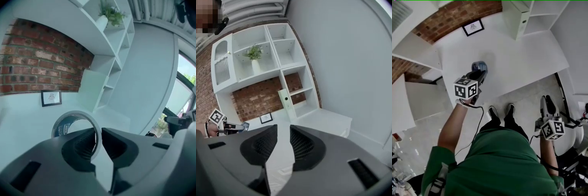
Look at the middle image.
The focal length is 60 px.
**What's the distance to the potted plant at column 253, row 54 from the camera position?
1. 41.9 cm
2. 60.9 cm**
1.

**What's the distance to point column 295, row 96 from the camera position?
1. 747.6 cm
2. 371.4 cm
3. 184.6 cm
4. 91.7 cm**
4.

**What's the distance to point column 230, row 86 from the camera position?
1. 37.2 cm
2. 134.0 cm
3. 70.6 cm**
1.

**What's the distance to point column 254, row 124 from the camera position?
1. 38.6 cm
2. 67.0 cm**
2.

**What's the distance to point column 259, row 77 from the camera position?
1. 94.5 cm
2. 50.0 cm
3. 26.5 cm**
2.

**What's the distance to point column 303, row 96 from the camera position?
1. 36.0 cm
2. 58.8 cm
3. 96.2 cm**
3.

